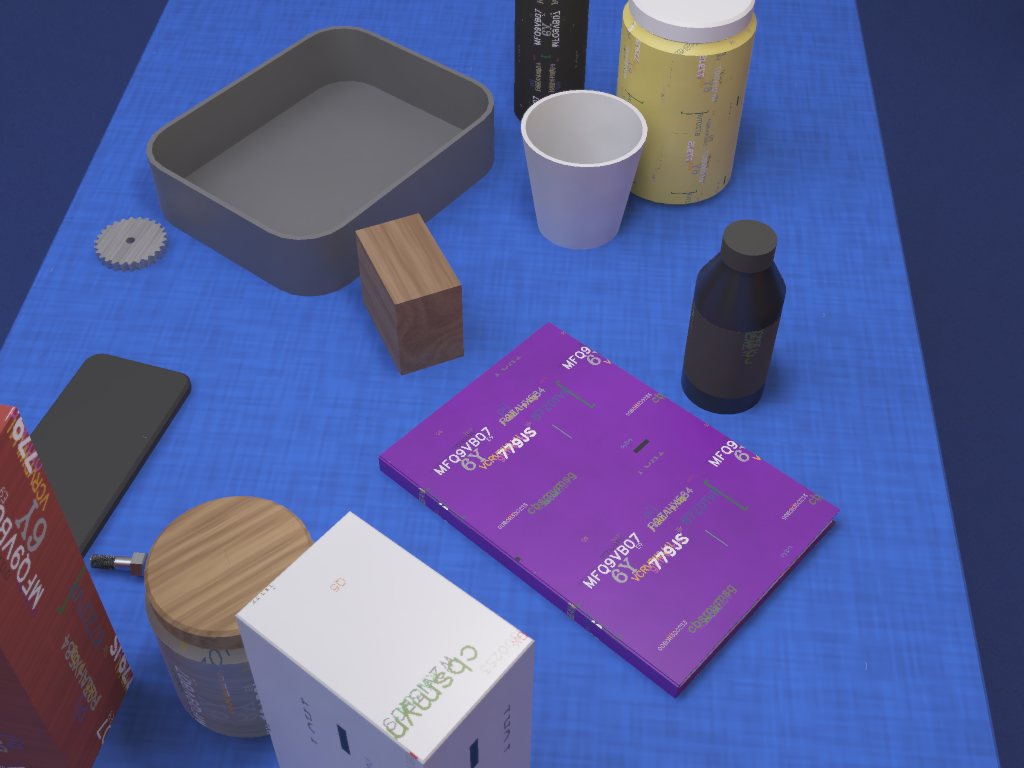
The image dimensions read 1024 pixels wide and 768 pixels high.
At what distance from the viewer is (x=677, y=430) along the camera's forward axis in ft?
2.463

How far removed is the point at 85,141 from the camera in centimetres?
211.5

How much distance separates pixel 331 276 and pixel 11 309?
1184 mm

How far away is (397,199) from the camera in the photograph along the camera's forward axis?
850 mm

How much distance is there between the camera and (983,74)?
2258 millimetres

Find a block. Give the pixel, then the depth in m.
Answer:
(411,293), 0.756 m

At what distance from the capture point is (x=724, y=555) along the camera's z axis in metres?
0.692

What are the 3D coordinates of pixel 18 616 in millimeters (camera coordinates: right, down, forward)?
(-204, 96, 525)

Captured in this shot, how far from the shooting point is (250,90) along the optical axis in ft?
3.063

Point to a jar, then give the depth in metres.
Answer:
(207, 598), 0.573 metres

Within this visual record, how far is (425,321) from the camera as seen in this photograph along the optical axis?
0.771m

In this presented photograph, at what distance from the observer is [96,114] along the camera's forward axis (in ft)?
7.102

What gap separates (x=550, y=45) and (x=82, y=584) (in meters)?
0.515

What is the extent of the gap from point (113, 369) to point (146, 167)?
0.211 m

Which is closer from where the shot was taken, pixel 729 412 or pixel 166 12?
pixel 729 412

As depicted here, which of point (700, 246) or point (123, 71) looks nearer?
point (700, 246)

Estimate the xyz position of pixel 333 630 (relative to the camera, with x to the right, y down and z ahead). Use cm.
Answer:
(-6.9, 9.5, 48.9)

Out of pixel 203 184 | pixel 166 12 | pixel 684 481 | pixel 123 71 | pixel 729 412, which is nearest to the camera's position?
pixel 684 481

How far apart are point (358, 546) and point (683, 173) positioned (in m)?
0.459
